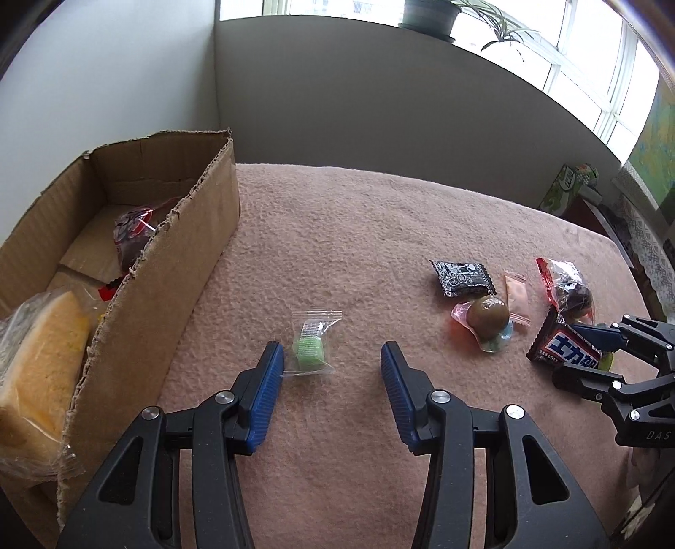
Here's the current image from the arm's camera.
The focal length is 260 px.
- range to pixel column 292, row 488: 82 mm.
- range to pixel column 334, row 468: 90 mm.
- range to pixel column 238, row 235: 165 mm.
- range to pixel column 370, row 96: 507 mm.
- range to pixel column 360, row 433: 101 mm.
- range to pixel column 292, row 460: 91 mm.
